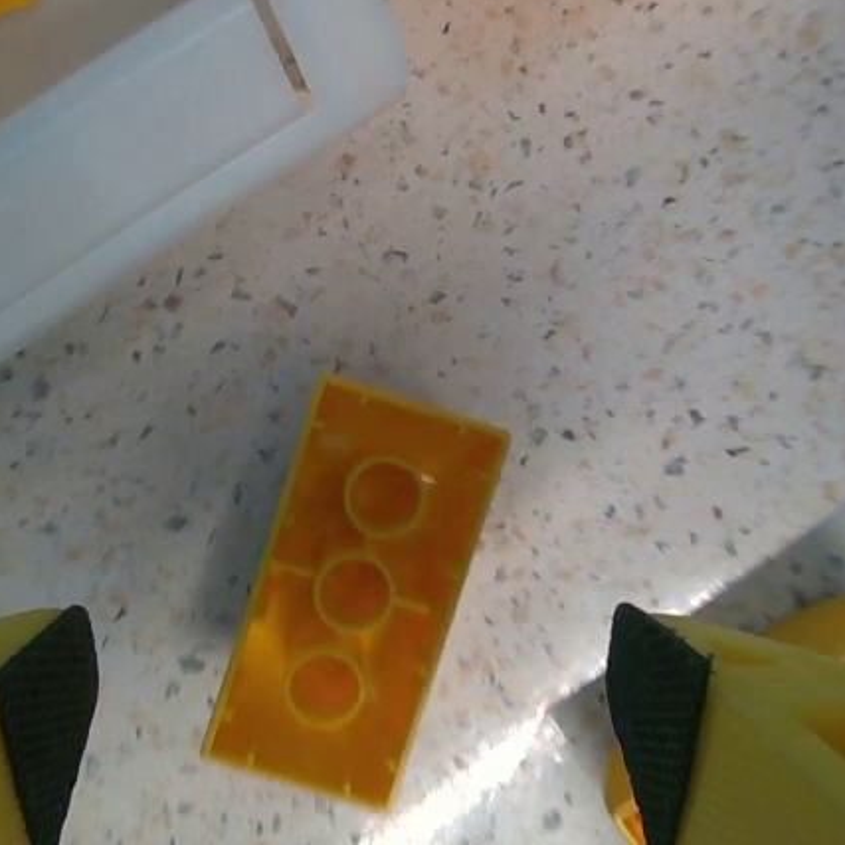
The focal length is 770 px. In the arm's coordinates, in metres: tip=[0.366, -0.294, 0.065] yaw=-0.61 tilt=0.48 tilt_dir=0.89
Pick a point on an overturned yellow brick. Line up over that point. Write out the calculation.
Overturned yellow brick: at (359, 588)
Going straight down, the gripper lands at: (346, 587)
Gap right in the picture ≈ 0.002 m
Gap up in the picture ≈ 0.000 m
Picture right, in the arm's axes = (cos(yaw), sin(yaw)) = (cos(-0.61), sin(-0.61)) = (0.820, -0.573)
Picture up, in the arm's axes = (-sin(yaw), cos(yaw)) = (0.573, 0.820)
Move = gap right × picture right + gap up × picture up = 0.002 × (0.820, -0.573) + 0.000 × (0.573, 0.820) = (0.002, -0.001) m
Goal = tip + move = (0.366, -0.294) + (0.002, -0.001) = (0.368, -0.295) m
Distance to move = √(0.002² + (-0.001)²) = 0.002 m
Lined up already (within 0.02 m)? 0.002 < 0.02, so yes
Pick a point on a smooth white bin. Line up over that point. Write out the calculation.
Smooth white bin: at (8, 272)
Going straight down, the gripper lands at: (346, 587)
Gap right in the picture ≈ -0.047 m
Gap up in the picture ≈ 0.048 m
Picture right, in the arm's axes = (cos(yaw), sin(yaw)) = (cos(-0.61), sin(-0.61)) = (0.820, -0.573)
Picture up, in the arm's axes = (-sin(yaw), cos(yaw)) = (0.573, 0.820)
Move = gap right × picture right + gap up × picture up = -0.047 × (0.820, -0.573) + 0.048 × (0.573, 0.820) = (-0.011, 0.066) m
Goal = tip + move = (0.366, -0.294) + (-0.011, 0.066) = (0.355, -0.228) m
Distance to move = √((-0.011)² + 0.066²) = 0.067 m
Lined up already (within 0.02 m)? 0.067 ≥ 0.02, so no
